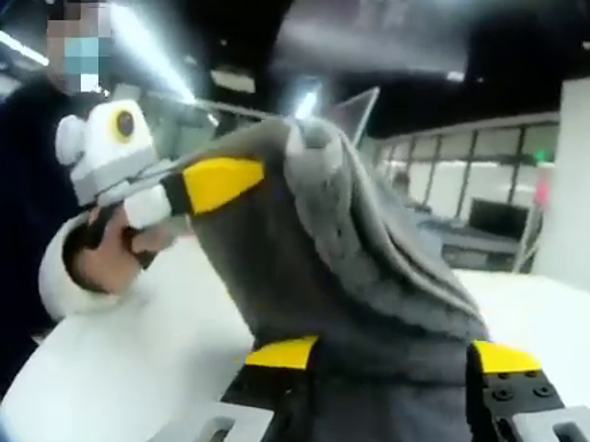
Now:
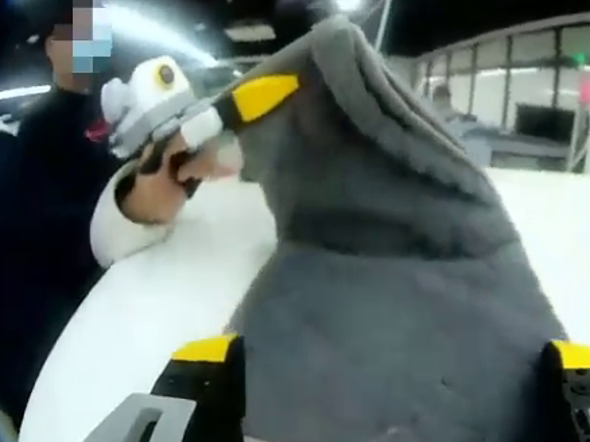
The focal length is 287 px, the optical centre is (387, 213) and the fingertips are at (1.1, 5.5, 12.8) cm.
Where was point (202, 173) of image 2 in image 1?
[157, 247]
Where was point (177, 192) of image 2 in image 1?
[129, 262]
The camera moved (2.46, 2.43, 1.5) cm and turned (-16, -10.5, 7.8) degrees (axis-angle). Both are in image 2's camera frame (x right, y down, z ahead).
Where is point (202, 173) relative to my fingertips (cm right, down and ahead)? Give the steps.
In image 1: (157, 247)
Lens distortion: too large to triangulate
Estimated depth ≈ 23.7 cm
Right of the camera ≈ -18.1 cm
Down from the camera ≈ -3.9 cm
Offset = (right, down, depth) - fingertips = (-18.1, -3.9, 23.7) - (1.1, 5.5, 12.8) = (-19.2, -9.4, 10.9) cm
Between the fingers? no
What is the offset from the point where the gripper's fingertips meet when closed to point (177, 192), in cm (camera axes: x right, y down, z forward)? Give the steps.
In image 1: (129, 262)
Lens distortion: too large to triangulate
Estimated depth ≈ 23.4 cm
Right of the camera ≈ -21.5 cm
Down from the camera ≈ -2.2 cm
Offset = (right, down, depth) - fingertips = (-21.5, -2.2, 23.4) - (1.1, 5.5, 12.8) = (-22.6, -7.7, 10.6) cm
Between the fingers? no
